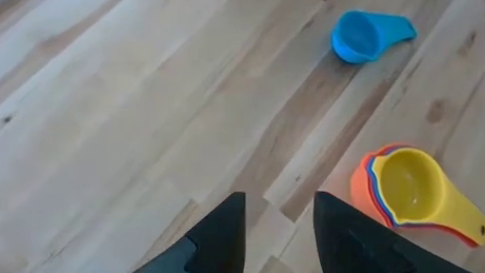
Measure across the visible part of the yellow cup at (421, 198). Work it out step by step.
Actual span ~ 7.1 cm
Opposite edges: (415, 226), (431, 156)
Span in the image = sqrt((431 - 415)**2 + (226 - 156)**2) = 72 px
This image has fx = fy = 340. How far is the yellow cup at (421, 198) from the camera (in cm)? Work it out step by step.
Depth = focal length * actual span / span in the image = 340 * 7.1 / 72 = 33.5 cm
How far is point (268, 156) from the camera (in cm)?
37.5
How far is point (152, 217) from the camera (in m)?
0.341
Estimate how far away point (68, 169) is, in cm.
33.9
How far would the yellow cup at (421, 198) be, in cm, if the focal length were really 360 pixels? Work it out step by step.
Depth = focal length * actual span / span in the image = 360 * 7.1 / 72 = 35.5 cm
